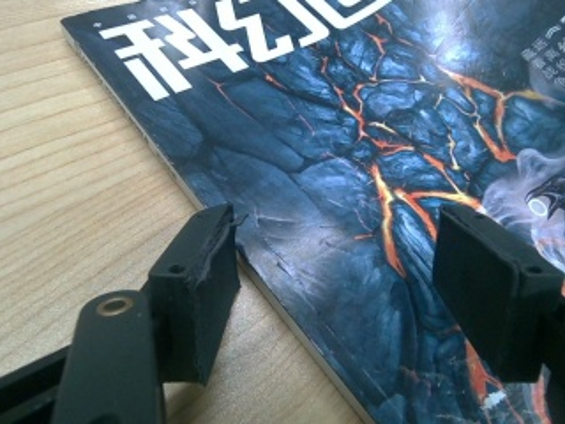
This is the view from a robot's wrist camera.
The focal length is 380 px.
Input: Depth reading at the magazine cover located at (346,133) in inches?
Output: 5.4 inches.
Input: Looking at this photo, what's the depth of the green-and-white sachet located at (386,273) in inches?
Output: Can't see any green-and-white sachet.
